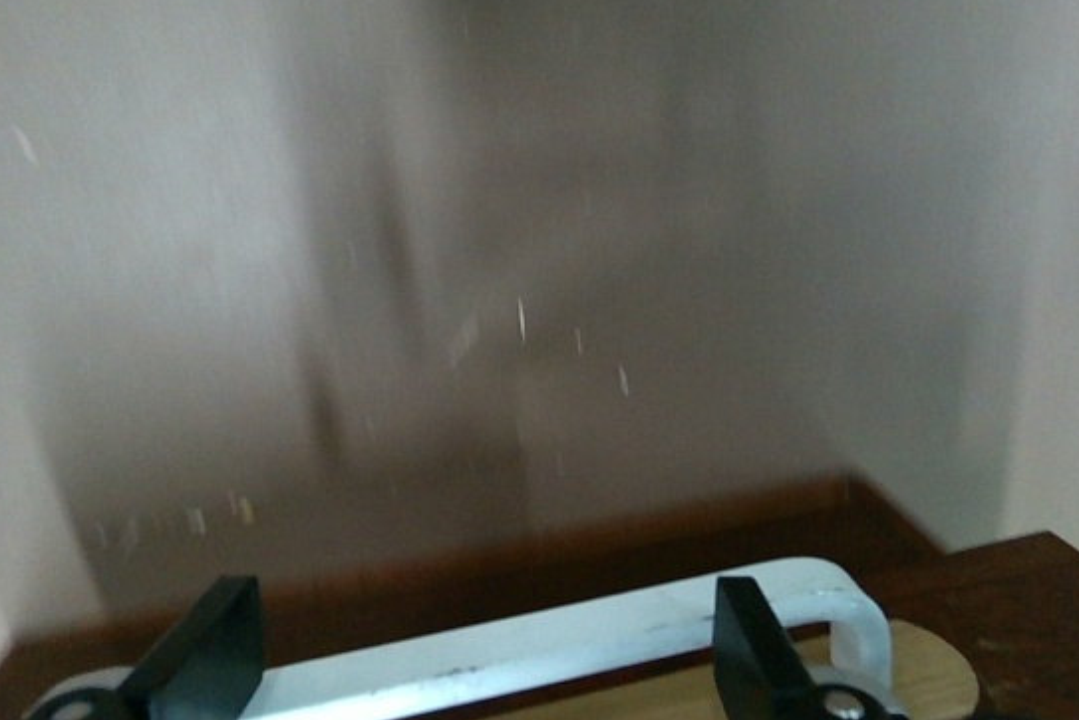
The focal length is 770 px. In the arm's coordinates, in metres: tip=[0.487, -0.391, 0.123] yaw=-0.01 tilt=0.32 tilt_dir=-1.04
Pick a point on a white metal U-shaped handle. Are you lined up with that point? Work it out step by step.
White metal U-shaped handle: at (553, 647)
Where the gripper would land: (490, 608)
Offset right in the image ≈ 0.011 m
Offset up in the image ≈ 0.001 m
Image right, in the arm's axes = (cos(yaw), sin(yaw)) = (cos(-0.01), sin(-0.01)) = (1.000, -0.010)
Image up, in the arm's axes = (-sin(yaw), cos(yaw)) = (0.010, 1.000)
Move = offset right × image right + offset up × image up = 0.011 × (1.000, -0.010) + 0.001 × (0.010, 1.000) = (0.011, 0.001) m
New position = tip + move = (0.487, -0.391) + (0.011, 0.001) = (0.498, -0.390) m
Distance to move = √(0.011² + 0.001²) = 0.011 m
Lined up (within 0.02 m)? 0.011 < 0.02, so yes
